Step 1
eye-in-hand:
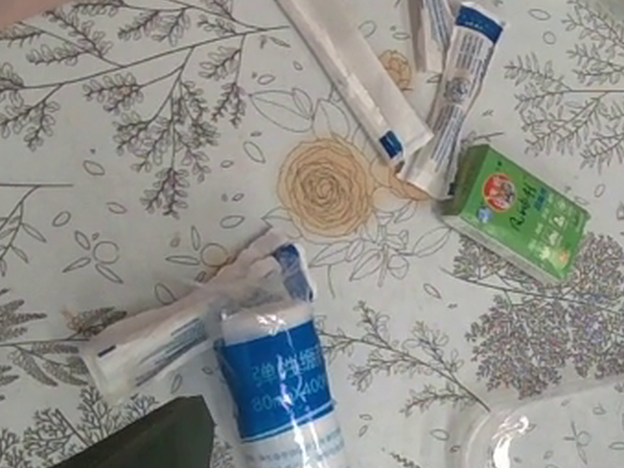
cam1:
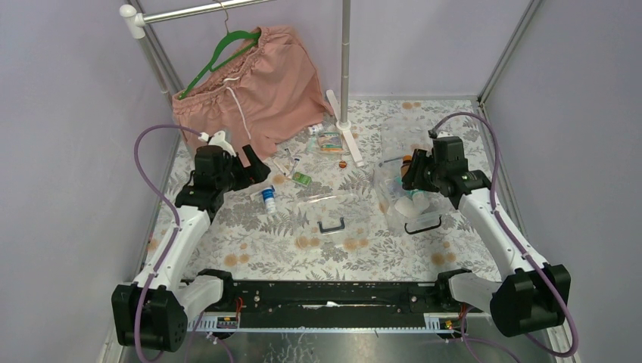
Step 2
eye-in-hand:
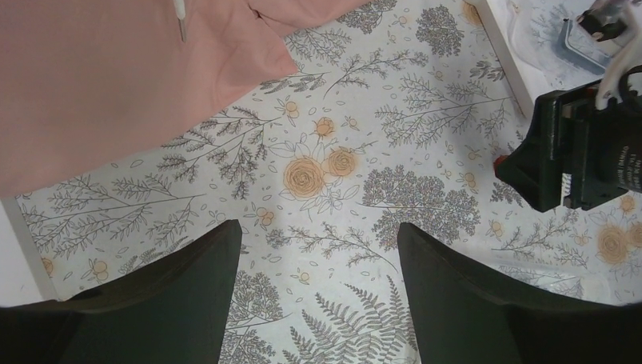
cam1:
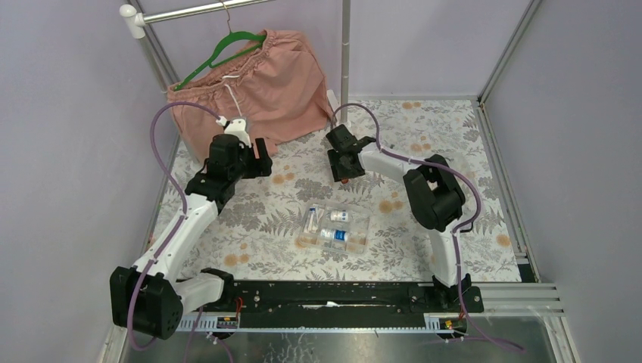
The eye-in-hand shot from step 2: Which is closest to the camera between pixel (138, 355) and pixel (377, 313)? Pixel (138, 355)
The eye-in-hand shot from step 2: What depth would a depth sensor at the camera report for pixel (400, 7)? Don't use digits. Three hundred eighty-one millimetres
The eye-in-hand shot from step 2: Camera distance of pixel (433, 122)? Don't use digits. Three hundred sixty-seven millimetres
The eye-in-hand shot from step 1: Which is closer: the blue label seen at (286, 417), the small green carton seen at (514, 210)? The blue label
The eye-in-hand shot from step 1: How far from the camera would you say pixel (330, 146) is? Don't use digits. Three hundred nineteen millimetres
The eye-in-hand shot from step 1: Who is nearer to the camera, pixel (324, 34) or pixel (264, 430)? Pixel (264, 430)
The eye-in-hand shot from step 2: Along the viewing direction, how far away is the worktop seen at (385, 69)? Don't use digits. Three hundred sixty-six millimetres
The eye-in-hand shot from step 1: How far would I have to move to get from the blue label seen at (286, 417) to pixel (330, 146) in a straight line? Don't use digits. One hundred ten millimetres
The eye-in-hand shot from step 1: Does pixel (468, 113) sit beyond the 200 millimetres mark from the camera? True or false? True
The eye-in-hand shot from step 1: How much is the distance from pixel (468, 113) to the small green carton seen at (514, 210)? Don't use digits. Fifty millimetres
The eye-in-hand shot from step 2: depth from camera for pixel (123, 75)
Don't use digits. One hundred seventy-six millimetres
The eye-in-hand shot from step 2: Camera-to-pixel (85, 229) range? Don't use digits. Two hundred ninety-one millimetres
